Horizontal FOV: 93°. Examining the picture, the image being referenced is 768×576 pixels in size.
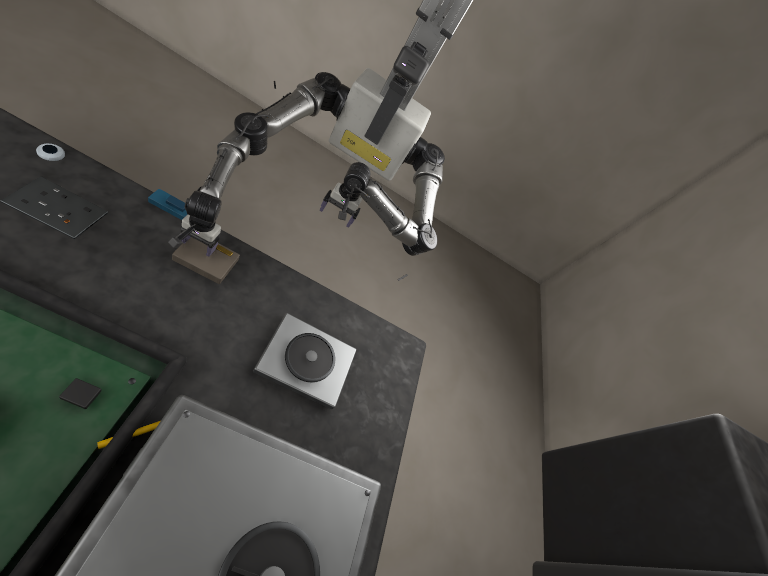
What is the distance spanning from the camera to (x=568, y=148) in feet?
8.17

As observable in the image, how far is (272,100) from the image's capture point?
2.79m

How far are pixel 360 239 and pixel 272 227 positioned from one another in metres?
0.62

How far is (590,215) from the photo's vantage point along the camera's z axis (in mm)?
2797

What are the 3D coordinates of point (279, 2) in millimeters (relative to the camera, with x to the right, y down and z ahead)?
(-658, -1797, 2310)

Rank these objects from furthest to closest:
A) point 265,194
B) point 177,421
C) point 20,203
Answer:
point 265,194
point 20,203
point 177,421

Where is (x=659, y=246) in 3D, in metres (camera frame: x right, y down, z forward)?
(1.822, -0.275, 2.427)

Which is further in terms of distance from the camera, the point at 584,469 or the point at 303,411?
the point at 584,469

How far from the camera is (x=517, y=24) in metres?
2.08

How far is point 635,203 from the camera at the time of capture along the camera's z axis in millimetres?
2642

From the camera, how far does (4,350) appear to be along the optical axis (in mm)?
835

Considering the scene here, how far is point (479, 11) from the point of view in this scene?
2.08 metres

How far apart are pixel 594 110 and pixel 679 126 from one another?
0.51 meters

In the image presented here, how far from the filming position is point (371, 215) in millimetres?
2805

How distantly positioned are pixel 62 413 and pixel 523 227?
299.2 cm

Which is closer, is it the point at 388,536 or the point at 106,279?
the point at 106,279

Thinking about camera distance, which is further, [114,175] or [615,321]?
[615,321]

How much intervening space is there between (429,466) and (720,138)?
260.3 cm

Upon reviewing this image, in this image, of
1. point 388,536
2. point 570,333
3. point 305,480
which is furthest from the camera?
point 570,333

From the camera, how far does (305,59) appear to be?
2.52 m

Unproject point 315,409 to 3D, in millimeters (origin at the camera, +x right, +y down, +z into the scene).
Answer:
(-209, 371, 1119)

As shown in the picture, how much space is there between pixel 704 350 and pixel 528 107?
171.4cm

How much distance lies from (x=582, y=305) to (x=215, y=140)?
2882mm
